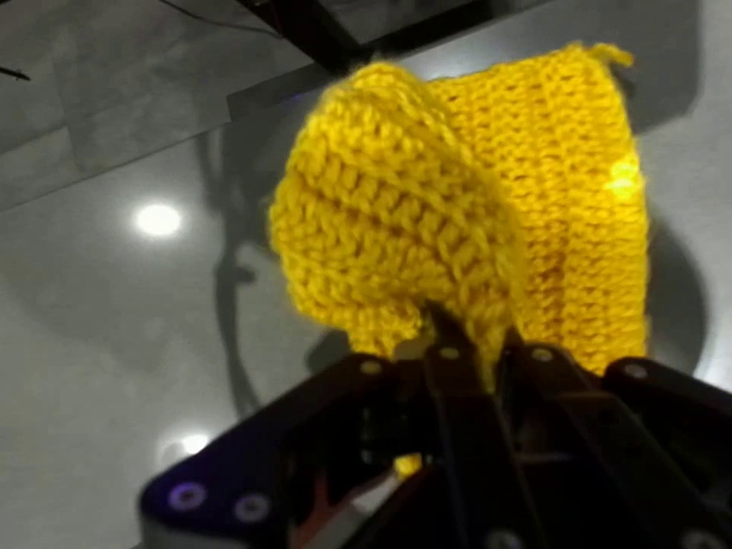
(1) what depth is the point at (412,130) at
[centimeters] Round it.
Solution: Looks like 15cm.
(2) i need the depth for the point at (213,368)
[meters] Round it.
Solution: About 0.30m from the camera.
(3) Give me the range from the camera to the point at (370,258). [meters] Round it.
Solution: Maybe 0.16m.
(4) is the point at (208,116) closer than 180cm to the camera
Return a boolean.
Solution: True
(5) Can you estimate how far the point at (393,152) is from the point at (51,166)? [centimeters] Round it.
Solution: approx 158cm
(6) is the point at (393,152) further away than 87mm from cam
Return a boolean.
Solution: True
